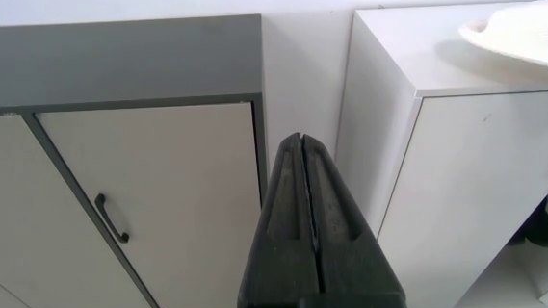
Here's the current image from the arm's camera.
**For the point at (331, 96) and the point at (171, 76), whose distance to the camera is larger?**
The point at (331, 96).

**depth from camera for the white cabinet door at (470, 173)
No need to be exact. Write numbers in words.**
Forty-six centimetres.

